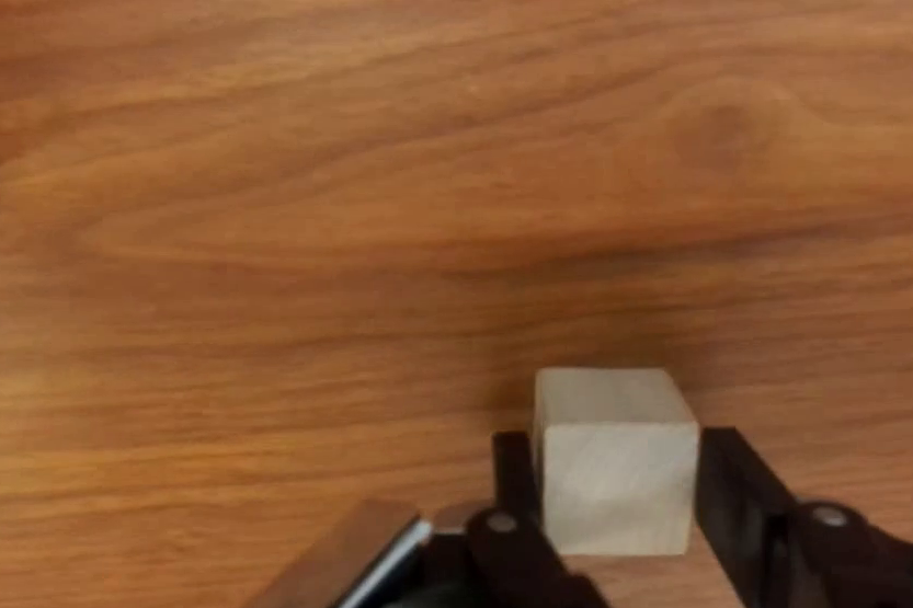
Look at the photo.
(1) Set the gripper width for the wooden cube at (620, 489): how wide is it?
Solution: 3.0 centimetres
(2) Please tell me the depth of the wooden cube at (620, 489) as seen from the camera.
Solution: 14.8 centimetres
